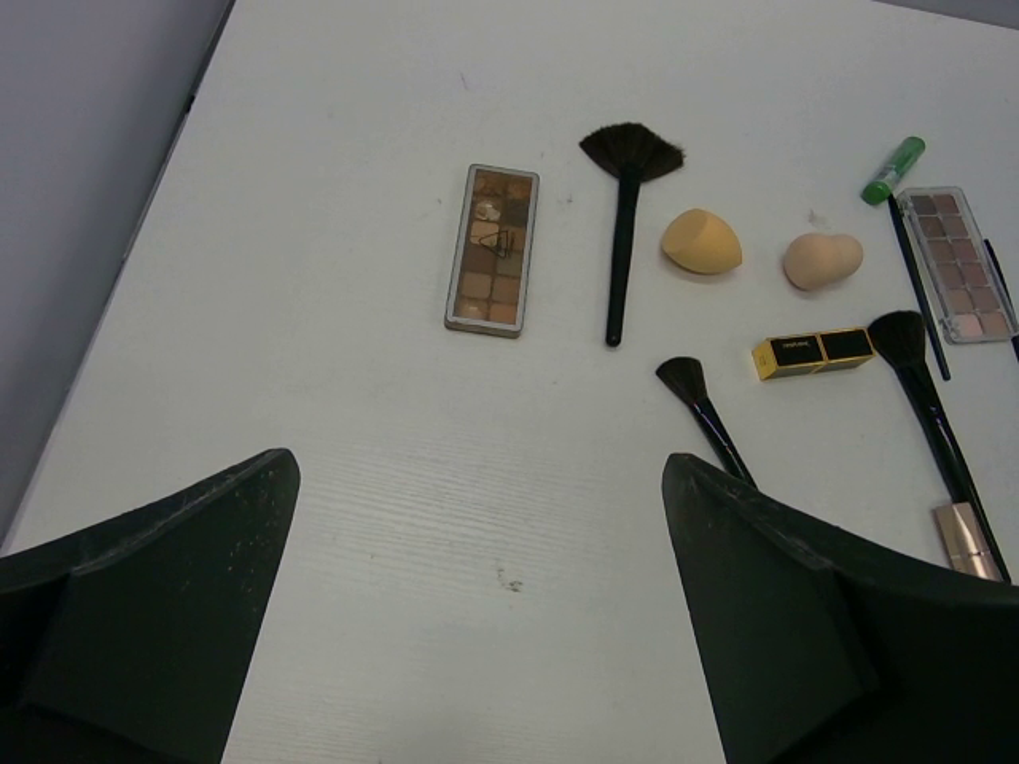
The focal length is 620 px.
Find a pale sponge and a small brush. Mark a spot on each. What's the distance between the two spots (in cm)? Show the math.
Pale sponge: at (698, 239), depth: about 41.4 cm
Small brush: at (628, 150), depth: about 46.5 cm
Gap in the image plane: about 8.8 cm
Depth gap = 46.5 - 41.4 = 5.1 cm
Distance = sqrt(gap in the image plane^2 + depth gap^2) = sqrt(8.8^2 + 5.1^2) = 10.2 cm
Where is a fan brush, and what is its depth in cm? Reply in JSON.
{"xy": [897, 333], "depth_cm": 42.8}
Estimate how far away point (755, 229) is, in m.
0.457
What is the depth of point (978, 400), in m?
0.425
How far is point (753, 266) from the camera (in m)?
0.446
